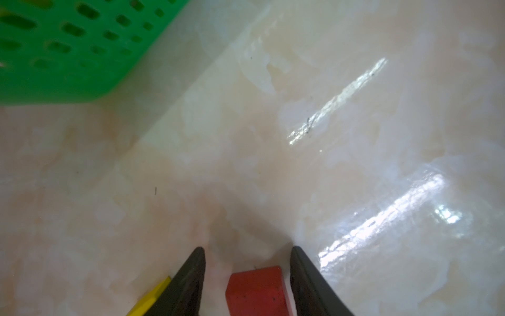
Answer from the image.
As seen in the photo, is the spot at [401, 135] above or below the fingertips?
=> Above.
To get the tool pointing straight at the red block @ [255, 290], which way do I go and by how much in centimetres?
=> Right: 0.3 cm; down: 0.8 cm.
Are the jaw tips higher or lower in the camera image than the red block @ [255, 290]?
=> Higher.
